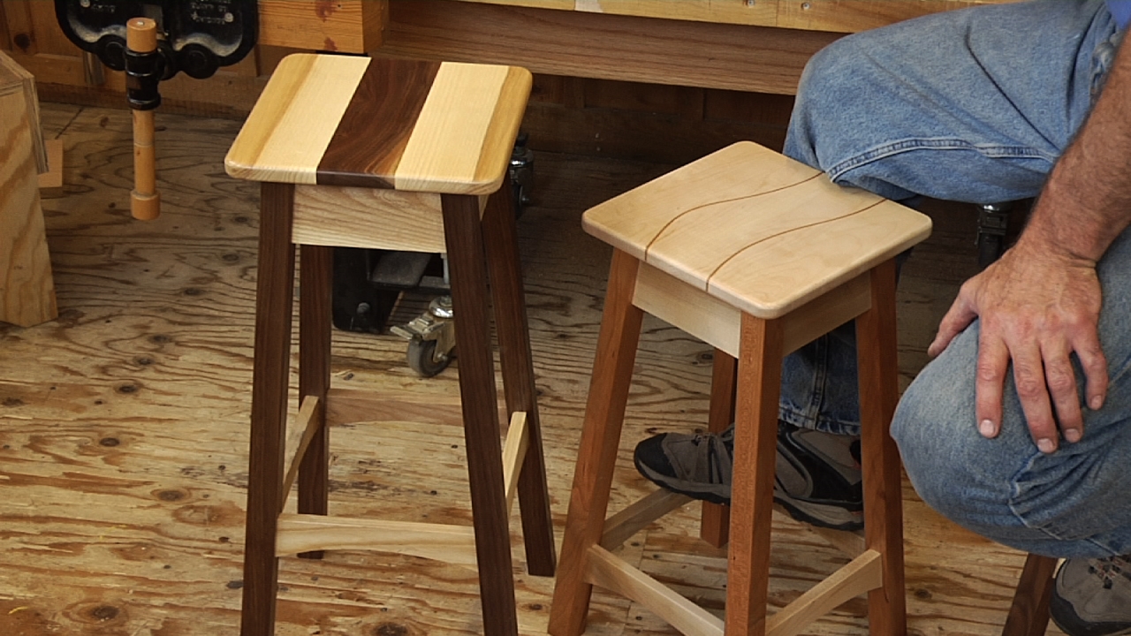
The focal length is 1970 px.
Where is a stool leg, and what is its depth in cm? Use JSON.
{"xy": [517, 373], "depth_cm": 245.4}
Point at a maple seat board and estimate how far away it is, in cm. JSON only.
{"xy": [755, 230], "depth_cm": 221.6}
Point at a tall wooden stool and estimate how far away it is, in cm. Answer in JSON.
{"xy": [754, 309], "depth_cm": 208.2}
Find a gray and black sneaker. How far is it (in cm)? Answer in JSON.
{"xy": [796, 470], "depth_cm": 255.2}
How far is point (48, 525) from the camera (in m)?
2.69
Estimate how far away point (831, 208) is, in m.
2.28
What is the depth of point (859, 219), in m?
2.25
